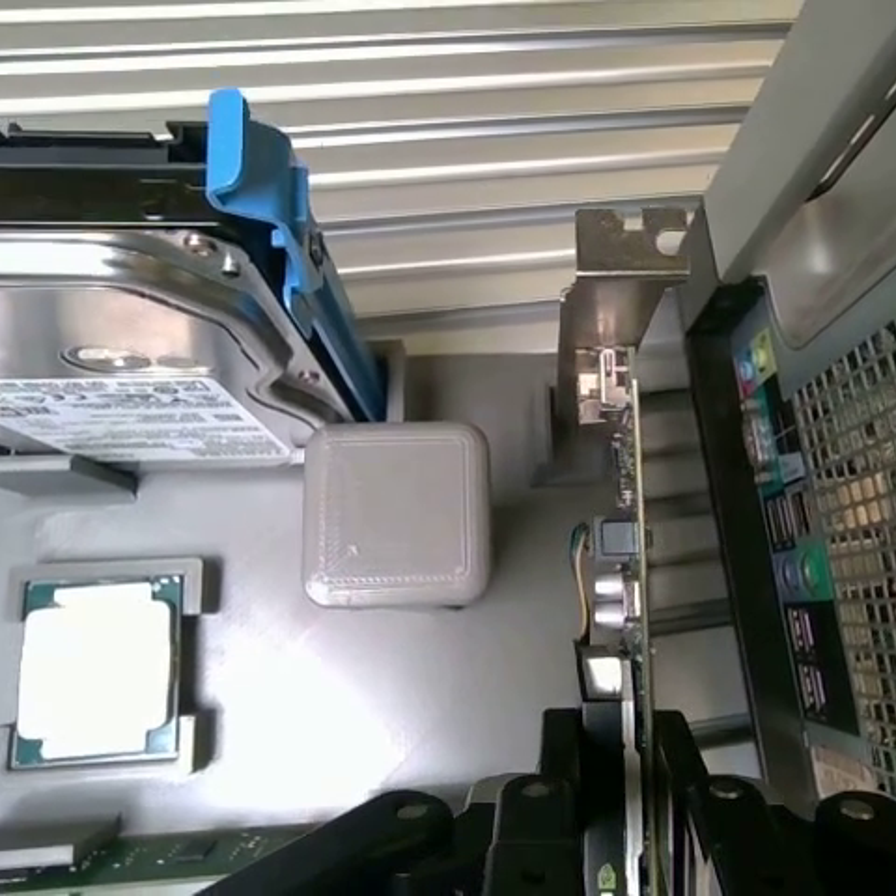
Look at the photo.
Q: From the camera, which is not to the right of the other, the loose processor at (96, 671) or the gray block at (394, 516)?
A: the loose processor
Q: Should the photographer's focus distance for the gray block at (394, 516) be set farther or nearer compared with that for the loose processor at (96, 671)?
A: nearer
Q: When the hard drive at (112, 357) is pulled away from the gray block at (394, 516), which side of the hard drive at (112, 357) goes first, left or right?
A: left
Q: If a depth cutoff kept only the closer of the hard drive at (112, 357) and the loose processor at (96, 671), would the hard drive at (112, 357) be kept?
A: yes
